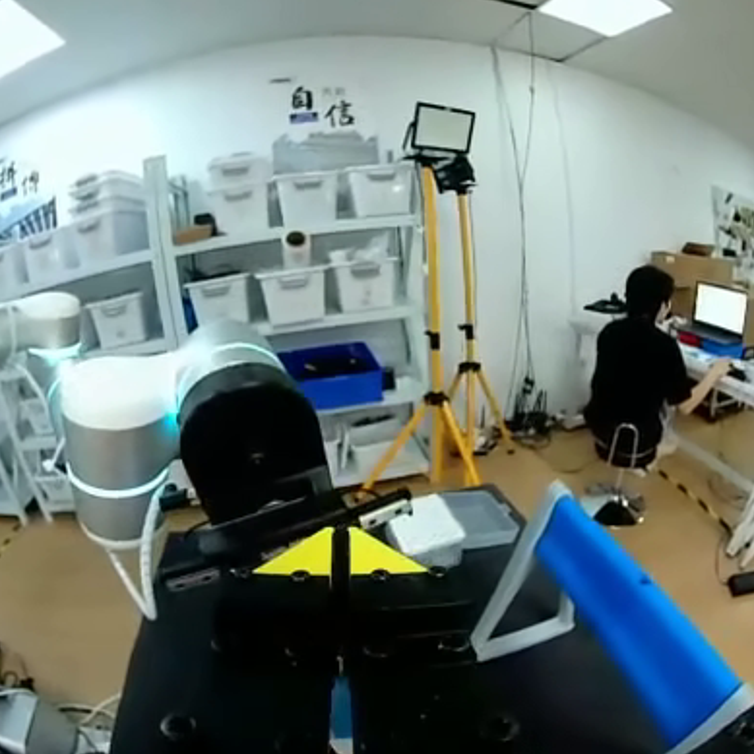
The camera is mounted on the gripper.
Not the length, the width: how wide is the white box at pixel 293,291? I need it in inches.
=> Just about 9.6in.
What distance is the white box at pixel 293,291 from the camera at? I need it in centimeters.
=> The white box at pixel 293,291 sits about 167.0cm away.
